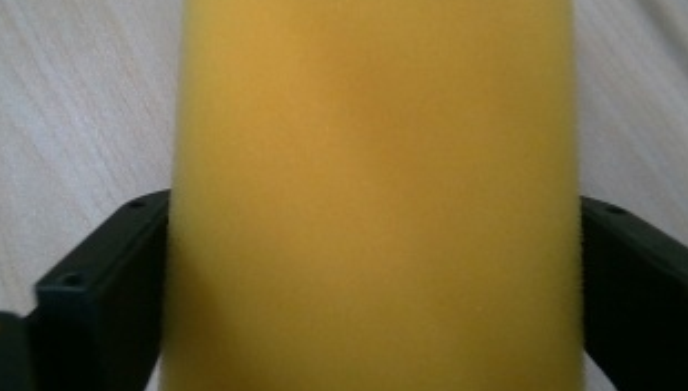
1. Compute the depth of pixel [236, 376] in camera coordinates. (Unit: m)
0.077 m
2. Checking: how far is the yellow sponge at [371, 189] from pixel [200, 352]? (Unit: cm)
3.8 cm
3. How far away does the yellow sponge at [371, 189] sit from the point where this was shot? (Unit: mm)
78 mm
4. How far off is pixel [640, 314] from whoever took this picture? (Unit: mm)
74 mm
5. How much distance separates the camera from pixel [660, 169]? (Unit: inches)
4.6 in
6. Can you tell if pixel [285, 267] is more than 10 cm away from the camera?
No
